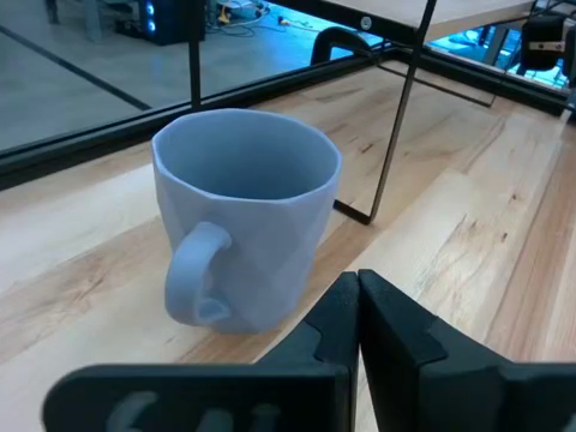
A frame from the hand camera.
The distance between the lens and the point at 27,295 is 22.7 centimeters.
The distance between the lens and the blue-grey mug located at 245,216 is 15.5 centimeters.
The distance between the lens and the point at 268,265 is 17.6 centimeters.
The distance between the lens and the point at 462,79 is 65.9 centimeters.
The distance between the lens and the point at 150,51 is 313.9 centimeters.
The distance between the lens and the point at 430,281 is 26.8 centimeters.
